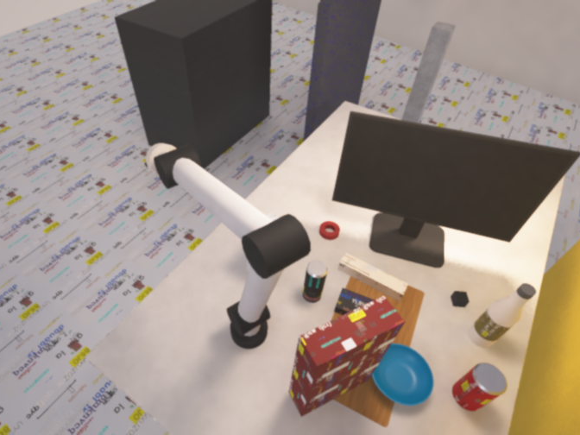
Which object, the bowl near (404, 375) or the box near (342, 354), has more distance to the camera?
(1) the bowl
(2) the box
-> 1
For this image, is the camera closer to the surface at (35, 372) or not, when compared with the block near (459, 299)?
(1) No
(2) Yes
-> 1
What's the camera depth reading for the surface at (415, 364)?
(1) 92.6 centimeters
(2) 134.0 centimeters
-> 1
